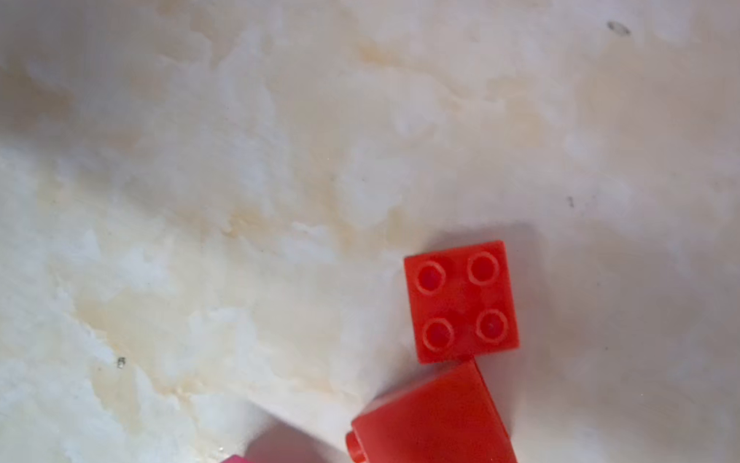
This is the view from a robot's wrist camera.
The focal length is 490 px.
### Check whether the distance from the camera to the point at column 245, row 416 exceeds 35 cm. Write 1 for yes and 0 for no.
0

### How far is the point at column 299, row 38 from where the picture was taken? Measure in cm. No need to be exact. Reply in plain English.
The depth of the point at column 299, row 38 is 19 cm.

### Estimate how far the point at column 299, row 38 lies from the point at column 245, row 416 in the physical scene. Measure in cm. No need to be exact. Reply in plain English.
The Euclidean distance from the point at column 245, row 416 to the point at column 299, row 38 measures 13 cm.

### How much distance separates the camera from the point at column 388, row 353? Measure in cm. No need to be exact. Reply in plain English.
The estimated depth of the point at column 388, row 353 from the camera is 17 cm.

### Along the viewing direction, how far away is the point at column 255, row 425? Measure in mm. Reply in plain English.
From the viewpoint of this photo, the point at column 255, row 425 is 174 mm away.

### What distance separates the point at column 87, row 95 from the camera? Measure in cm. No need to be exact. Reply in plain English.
The range from the camera to the point at column 87, row 95 is 21 cm.

